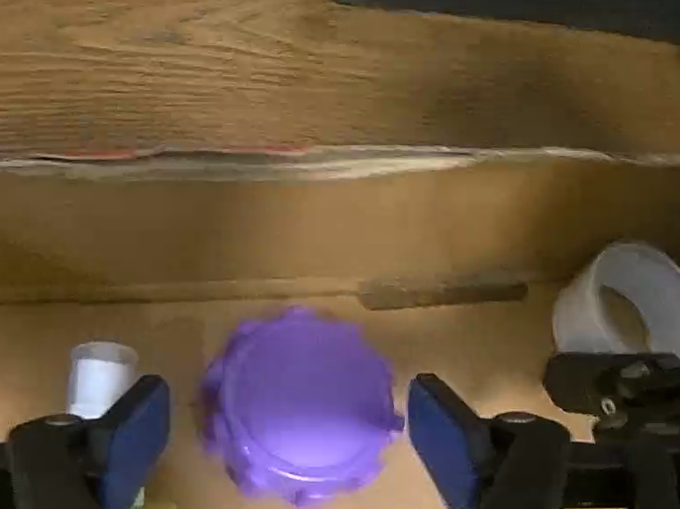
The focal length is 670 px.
Give your best guess for how wide the purple plastic gear-edged round lid located at (301, 421) is. [m] Answer in JSON. Answer: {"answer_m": 0.053}
